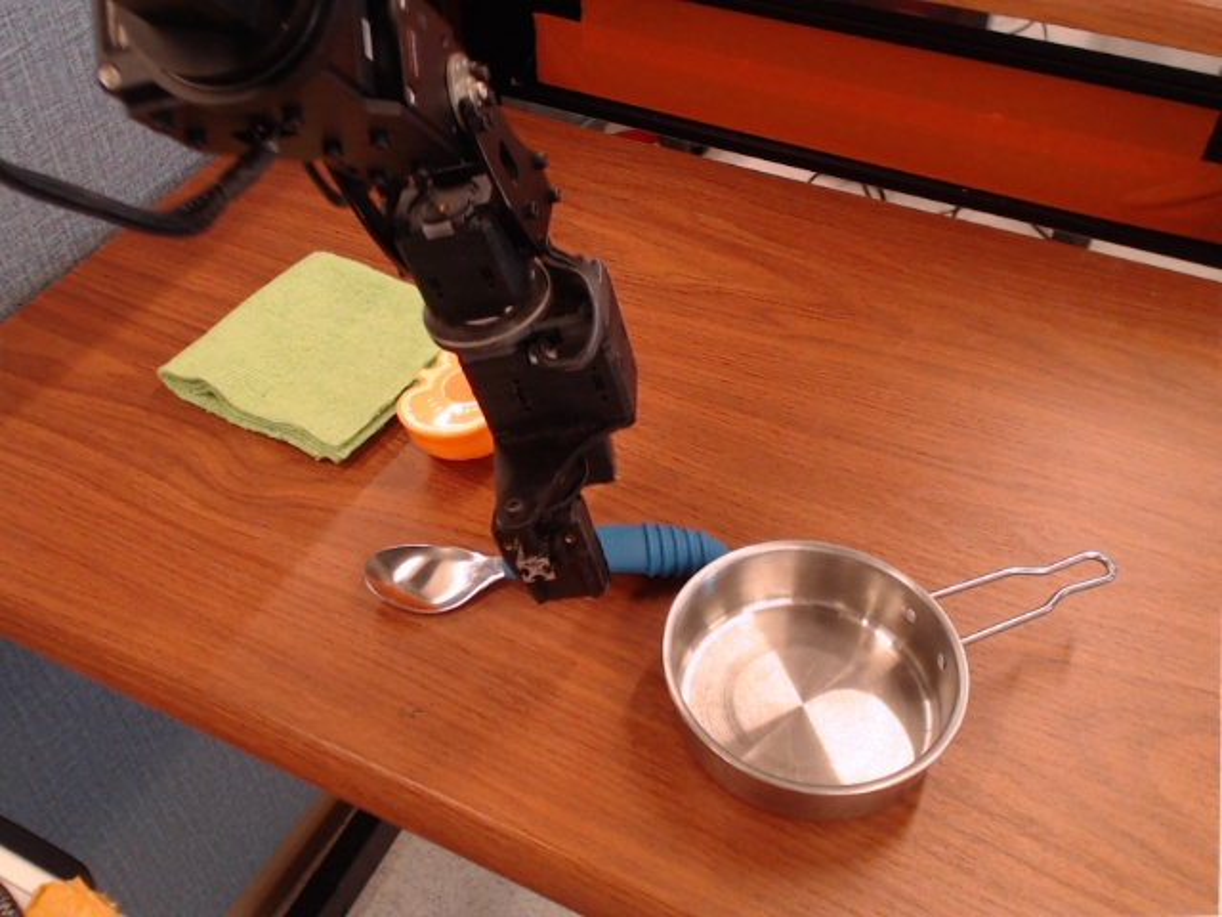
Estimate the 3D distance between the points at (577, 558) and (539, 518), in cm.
3.1
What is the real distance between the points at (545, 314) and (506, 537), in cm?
7.3
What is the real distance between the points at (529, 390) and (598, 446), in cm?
7.8
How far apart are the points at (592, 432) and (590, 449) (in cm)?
6.8
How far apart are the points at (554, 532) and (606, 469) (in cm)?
7.8
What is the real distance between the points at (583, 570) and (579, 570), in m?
0.001
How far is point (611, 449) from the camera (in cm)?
42.6
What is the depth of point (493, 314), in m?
0.332
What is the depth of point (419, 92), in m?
0.259
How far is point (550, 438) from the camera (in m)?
0.360
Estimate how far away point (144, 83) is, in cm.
23.2
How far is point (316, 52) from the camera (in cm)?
21.4
